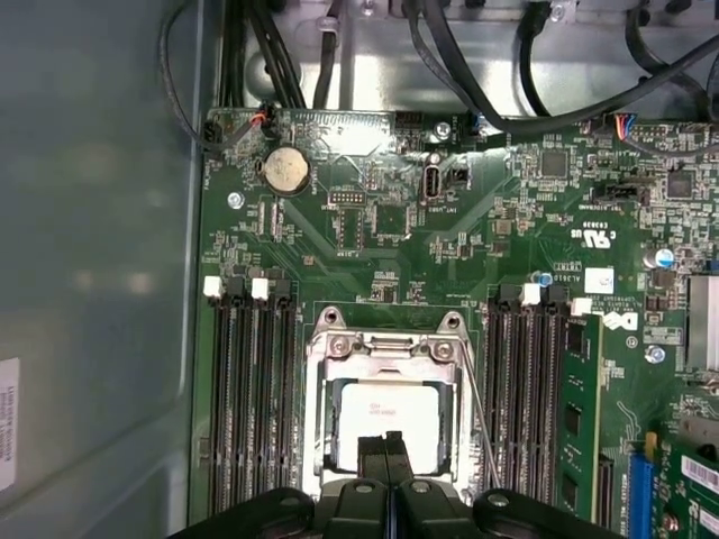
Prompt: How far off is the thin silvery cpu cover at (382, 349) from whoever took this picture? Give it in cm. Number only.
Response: 19.8

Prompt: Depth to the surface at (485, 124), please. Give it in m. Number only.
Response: 0.204

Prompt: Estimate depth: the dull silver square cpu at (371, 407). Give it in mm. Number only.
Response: 195

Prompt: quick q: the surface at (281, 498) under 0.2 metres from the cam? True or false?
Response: True.

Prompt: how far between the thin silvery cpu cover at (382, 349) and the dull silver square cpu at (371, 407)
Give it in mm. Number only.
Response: 25

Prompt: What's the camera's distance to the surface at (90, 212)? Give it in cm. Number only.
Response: 13.0

